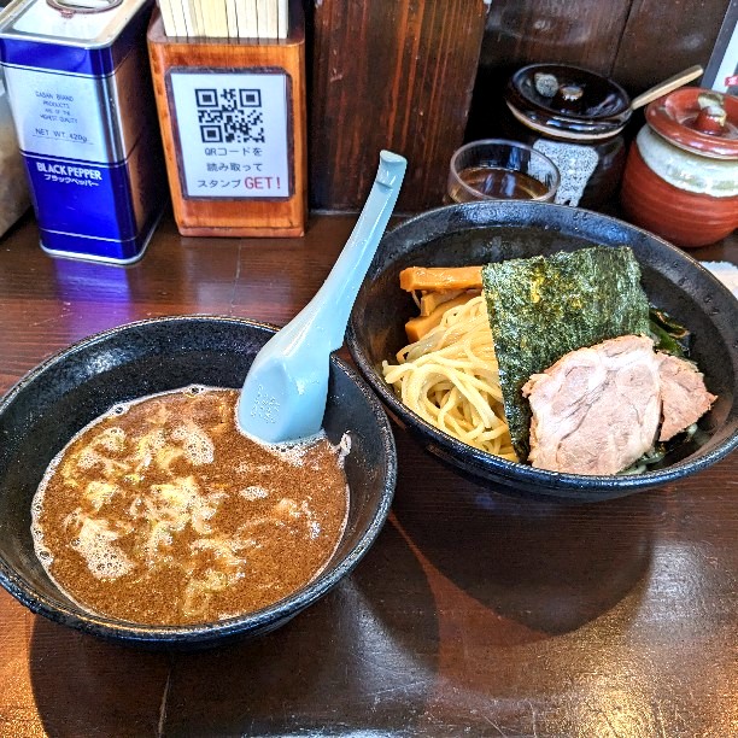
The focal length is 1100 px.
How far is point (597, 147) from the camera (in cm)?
72.5
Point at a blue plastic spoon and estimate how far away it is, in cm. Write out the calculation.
Pixel: (316, 329)
Edges: (261, 438), (403, 158)
Span in pixels = √((403 - 261)² + (438 - 158)²) = 314 px
Physical span ≈ 15.5 cm
Distance from the camera = focal length · physical span / span in pixels = 1100 · 15.5 / 314 = 54.3 cm
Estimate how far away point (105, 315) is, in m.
0.665
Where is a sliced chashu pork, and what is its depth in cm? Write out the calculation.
Pixel: (596, 408)
Edges: (537, 467), (652, 350)
Span in pixels = √((652 - 537)² + (467 - 350)²) = 164 px
Physical span ≈ 8.4 cm
Distance from the camera = focal length · physical span / span in pixels = 1100 · 8.4 / 164 = 56.3 cm
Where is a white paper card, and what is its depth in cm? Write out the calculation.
Pixel: (232, 134)
Edges: (210, 70), (255, 197)
Span in pixels = √((255 - 210)² + (197 - 70)²) = 135 px
Physical span ≈ 8.3 cm
Distance from the camera = focal length · physical span / span in pixels = 1100 · 8.3 / 135 = 67.6 cm
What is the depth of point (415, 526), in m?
0.567
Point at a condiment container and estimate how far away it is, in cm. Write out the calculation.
Pixel: (685, 168)
Edges: (674, 242), (696, 88)
Span in pixels = √((696 - 674)² + (242 - 88)²) = 156 px
Physical span ≈ 10.2 cm
Distance from the camera = focal length · physical span / span in pixels = 1100 · 10.2 / 156 = 71.9 cm
